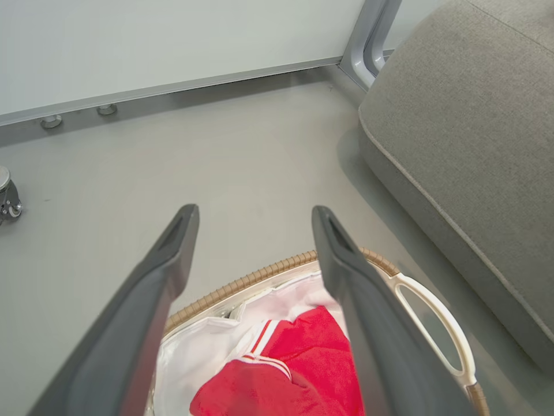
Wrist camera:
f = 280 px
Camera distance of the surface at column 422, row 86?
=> 384 mm.
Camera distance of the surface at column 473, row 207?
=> 382 mm.
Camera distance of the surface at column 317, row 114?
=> 660 mm.
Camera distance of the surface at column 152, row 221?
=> 432 mm.
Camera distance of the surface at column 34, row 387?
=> 293 mm.
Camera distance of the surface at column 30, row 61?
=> 344 mm.
